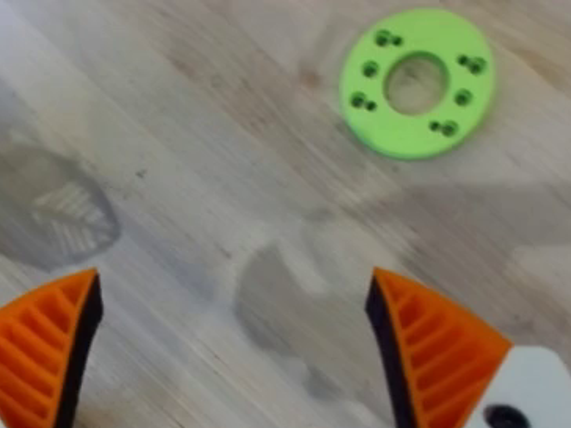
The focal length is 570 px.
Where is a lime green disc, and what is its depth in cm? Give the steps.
Location: (427, 32)
Opposite edges: (367, 32), (468, 133)
Span in the image = sqrt((468 - 367)^2 + (133 - 32)^2) = 143 px
Physical span ≈ 8.8 cm
Distance = focal length * physical span / span in the image = 570 * 8.8 / 143 = 35.1 cm
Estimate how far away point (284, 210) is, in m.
0.40
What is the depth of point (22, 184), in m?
0.45
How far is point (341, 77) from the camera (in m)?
0.38
